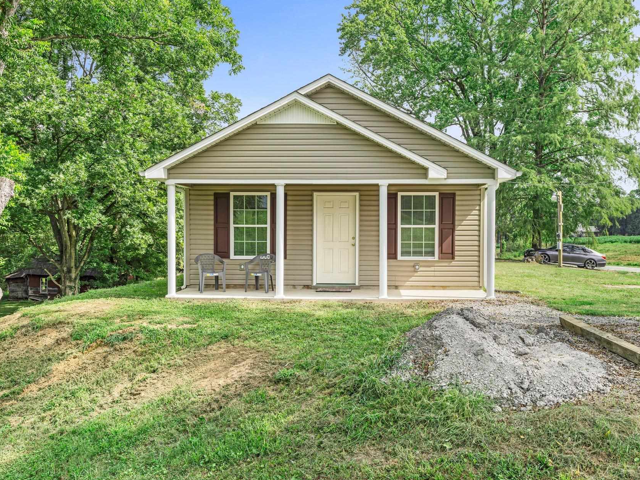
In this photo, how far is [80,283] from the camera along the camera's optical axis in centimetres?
1876

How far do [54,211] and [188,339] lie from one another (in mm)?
11872

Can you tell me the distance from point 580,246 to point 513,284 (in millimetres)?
13729

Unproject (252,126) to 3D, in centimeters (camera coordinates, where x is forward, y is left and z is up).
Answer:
(868, 139, 237)

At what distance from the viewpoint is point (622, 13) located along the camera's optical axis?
20.1m

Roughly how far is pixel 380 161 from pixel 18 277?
33446 mm

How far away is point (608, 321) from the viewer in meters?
5.98

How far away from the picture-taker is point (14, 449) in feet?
13.9

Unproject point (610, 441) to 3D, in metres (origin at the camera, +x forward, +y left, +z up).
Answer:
(2.80, -2.10, -1.46)

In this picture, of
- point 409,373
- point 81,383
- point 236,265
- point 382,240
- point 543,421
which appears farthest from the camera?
point 236,265

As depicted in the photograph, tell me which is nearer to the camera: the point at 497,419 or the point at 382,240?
the point at 497,419

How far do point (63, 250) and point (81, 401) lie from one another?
1399 centimetres

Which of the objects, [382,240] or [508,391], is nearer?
[508,391]

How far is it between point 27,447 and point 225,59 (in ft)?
48.7

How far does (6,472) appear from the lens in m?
3.85

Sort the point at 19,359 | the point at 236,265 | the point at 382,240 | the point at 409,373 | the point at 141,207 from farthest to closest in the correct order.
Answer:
the point at 141,207, the point at 236,265, the point at 382,240, the point at 19,359, the point at 409,373

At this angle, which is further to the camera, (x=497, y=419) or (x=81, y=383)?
(x=81, y=383)

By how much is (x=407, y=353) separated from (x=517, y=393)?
1.25 m

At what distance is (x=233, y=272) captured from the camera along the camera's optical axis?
33.0 feet

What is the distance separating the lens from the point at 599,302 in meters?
7.89

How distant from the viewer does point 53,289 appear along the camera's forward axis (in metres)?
31.6

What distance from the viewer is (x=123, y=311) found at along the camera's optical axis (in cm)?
761

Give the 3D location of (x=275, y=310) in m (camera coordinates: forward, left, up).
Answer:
(7.49, 0.79, -1.29)
